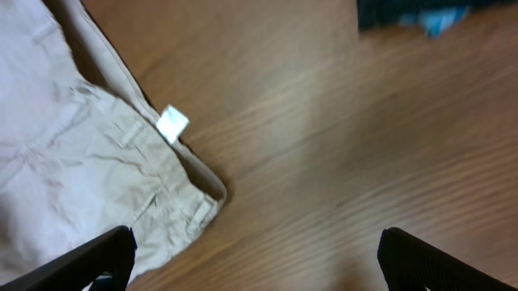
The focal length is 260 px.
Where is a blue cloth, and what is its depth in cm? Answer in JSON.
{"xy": [438, 19], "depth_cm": 24.9}
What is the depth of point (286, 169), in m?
0.345
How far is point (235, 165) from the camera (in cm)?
36.2
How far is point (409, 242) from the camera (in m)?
0.077
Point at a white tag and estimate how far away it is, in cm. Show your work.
Location: (173, 121)
Opposite edges: (162, 135), (179, 112)
Size in the image = √((179 − 162)² + (135 − 112)²) = 29 px
Real size ≈ 4.2 cm
Depth = focal length × real size / size in the image = 260 × 4.2 / 29 = 37.7 cm
